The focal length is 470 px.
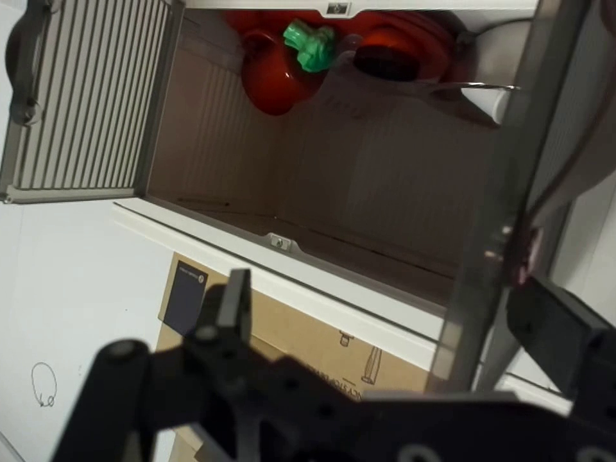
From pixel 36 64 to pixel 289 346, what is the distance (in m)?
0.295

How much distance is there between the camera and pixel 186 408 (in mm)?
112

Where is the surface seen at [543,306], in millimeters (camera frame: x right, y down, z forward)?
(70, 22, 143)

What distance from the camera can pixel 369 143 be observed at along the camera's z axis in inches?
24.51

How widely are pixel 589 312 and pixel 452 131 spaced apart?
1.535ft

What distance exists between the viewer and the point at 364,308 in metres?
0.358

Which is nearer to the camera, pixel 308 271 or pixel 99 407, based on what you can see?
pixel 99 407

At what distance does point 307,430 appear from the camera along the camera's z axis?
80mm

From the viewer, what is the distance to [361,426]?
0.079 metres

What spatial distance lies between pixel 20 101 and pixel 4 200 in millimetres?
67

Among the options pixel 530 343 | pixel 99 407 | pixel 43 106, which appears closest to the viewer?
pixel 99 407

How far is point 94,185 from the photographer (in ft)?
1.350

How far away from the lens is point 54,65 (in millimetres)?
326

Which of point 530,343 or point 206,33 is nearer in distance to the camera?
point 530,343

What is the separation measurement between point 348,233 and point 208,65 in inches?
11.10

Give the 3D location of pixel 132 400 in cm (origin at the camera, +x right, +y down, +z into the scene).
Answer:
(-3.4, 3.3, 9.0)

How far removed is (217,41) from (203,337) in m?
0.512

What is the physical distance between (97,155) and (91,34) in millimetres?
100

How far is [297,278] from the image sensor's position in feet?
1.238

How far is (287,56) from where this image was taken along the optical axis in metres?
0.552

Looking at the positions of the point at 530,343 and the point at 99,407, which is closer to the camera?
the point at 99,407

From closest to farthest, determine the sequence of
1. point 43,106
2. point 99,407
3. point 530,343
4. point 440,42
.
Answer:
1. point 99,407
2. point 530,343
3. point 43,106
4. point 440,42

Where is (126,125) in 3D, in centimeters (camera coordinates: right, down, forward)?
(-17.1, -10.0, 43.8)
